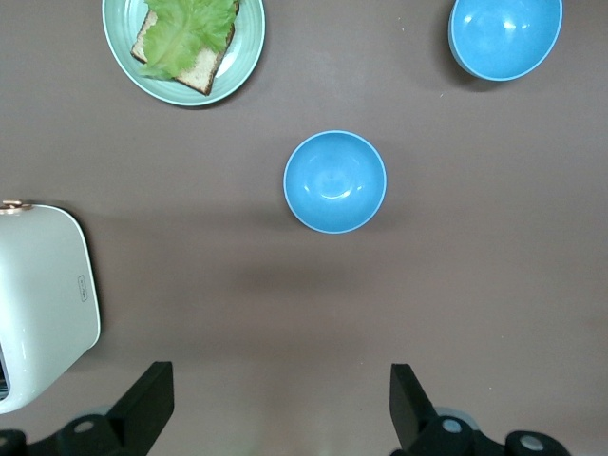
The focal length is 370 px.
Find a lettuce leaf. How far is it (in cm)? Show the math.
Location: (188, 26)
Edges: (143, 39), (225, 39)
Size in pixels = 225 − 143 = 82 px
Real size ≈ 10.0 cm
Distance = focal length × real size ÷ size in pixels = 370 × 10.0 ÷ 82 = 45.1 cm
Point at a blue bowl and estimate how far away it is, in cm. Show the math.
Location: (334, 180)
Edges: (298, 218), (371, 145)
Size in pixels = √((371 − 298)² + (218 − 145)²) = 103 px
Real size ≈ 13.4 cm
Distance = focal length × real size ÷ size in pixels = 370 × 13.4 ÷ 103 = 48.1 cm
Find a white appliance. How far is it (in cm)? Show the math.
Location: (49, 311)
Edges: (50, 206), (50, 385)
Size in pixels = 385 − 206 = 179 px
Real size ≈ 23.6 cm
Distance = focal length × real size ÷ size in pixels = 370 × 23.6 ÷ 179 = 48.8 cm
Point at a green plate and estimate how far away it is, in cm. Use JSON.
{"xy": [123, 14], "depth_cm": 46.1}
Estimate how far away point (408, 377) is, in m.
0.134
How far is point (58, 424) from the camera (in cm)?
62.7
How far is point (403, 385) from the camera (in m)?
0.130
